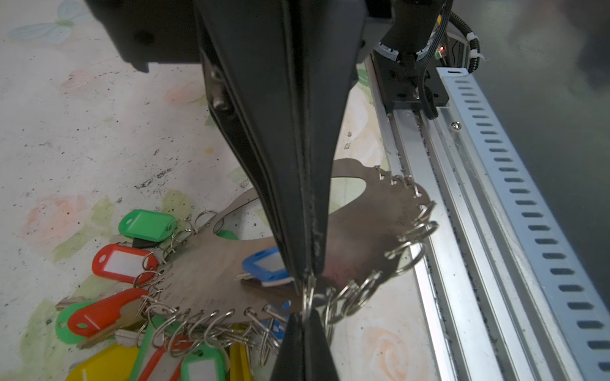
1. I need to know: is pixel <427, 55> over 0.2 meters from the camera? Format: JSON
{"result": true}
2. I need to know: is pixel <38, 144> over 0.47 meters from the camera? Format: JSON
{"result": false}
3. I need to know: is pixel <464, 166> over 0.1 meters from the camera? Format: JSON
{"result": true}
